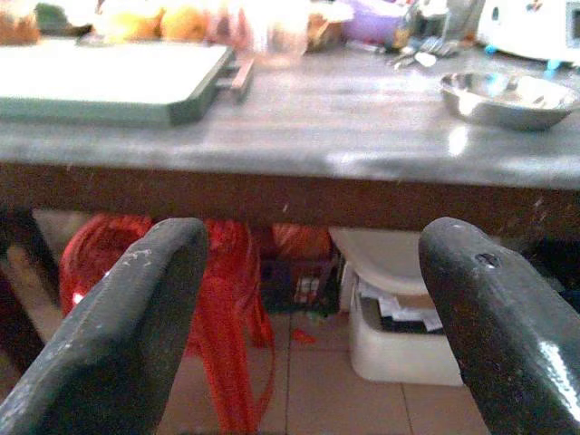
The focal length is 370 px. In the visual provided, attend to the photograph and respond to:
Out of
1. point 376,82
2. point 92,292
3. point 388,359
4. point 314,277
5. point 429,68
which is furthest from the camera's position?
point 314,277

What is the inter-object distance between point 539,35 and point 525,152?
1.404 ft

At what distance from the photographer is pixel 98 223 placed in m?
0.59

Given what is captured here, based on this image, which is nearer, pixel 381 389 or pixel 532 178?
pixel 532 178

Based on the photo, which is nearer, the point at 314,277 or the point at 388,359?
the point at 388,359

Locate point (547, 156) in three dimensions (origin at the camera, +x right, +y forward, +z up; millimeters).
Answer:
(223, 319, 53)

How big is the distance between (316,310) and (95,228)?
2.112 ft

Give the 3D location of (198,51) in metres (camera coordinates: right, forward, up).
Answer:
(-0.136, 0.535, 0.241)

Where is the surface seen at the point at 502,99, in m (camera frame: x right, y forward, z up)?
(0.238, 0.416, 0.133)

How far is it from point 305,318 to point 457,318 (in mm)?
988

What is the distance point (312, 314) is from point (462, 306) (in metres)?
1.00

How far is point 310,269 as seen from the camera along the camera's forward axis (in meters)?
0.98

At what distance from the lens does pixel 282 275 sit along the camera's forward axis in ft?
3.26

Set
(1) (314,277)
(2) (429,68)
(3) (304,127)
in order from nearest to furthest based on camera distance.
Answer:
(3) (304,127) < (2) (429,68) < (1) (314,277)

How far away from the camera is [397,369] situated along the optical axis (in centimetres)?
86.9

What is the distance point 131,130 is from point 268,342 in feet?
2.32

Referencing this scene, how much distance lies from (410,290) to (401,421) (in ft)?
1.03

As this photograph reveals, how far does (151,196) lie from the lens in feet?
1.06

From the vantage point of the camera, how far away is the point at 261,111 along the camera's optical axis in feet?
1.27

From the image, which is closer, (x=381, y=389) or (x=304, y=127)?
(x=304, y=127)

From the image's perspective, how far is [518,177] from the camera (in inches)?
11.72

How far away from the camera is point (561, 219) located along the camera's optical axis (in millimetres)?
329

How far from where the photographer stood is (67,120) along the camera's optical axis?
0.33 meters
